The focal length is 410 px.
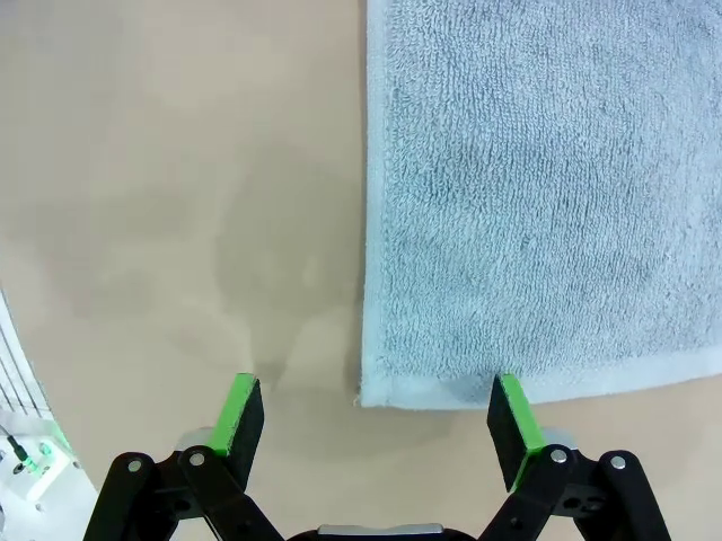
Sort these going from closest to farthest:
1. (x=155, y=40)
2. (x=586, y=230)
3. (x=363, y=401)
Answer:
1. (x=155, y=40)
2. (x=586, y=230)
3. (x=363, y=401)

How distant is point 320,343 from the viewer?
147mm

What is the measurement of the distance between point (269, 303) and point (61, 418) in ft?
0.494

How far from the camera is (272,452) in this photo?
16.9 centimetres

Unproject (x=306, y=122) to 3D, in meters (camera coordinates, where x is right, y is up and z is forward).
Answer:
(-0.017, 0.048, 0.119)

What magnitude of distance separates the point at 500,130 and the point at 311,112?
0.059 meters

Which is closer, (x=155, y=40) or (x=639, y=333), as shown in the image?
(x=155, y=40)

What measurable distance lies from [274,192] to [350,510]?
0.513ft

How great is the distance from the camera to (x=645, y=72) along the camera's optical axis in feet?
0.348

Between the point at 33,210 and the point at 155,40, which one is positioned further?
the point at 33,210

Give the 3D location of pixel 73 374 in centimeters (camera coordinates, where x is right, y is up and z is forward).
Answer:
(-13.9, -4.6, 15.8)

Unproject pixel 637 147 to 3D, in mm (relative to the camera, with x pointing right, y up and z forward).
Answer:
(98, 47, 117)

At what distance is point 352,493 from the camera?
178 mm

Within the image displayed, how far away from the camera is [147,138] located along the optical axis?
0.120m

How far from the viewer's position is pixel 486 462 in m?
0.169

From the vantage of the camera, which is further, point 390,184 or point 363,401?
point 363,401

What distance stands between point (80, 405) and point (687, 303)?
0.956 feet

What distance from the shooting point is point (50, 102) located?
0.113 m

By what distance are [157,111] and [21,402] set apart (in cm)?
46.3

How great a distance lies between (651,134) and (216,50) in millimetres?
152

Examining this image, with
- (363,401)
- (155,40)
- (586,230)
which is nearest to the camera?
(155,40)

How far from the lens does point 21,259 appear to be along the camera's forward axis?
0.137 metres

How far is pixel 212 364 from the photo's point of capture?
0.498 feet
